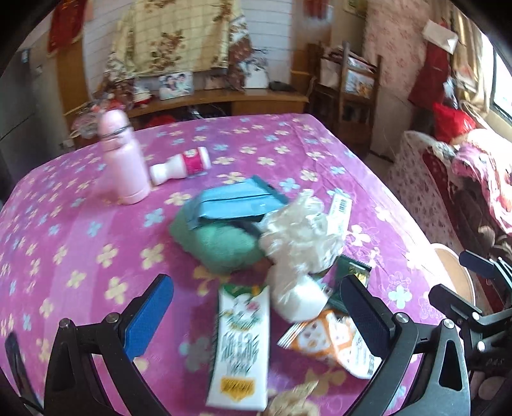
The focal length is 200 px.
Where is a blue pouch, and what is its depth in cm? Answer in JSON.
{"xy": [234, 204], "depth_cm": 23.4}
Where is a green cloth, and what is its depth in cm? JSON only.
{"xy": [217, 243], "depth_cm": 20.1}
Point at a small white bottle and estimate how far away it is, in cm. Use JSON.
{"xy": [182, 166], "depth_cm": 32.9}
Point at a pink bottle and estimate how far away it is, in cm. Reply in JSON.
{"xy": [123, 160], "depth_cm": 24.6}
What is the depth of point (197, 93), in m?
1.20
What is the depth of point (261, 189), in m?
0.28
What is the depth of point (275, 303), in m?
0.17
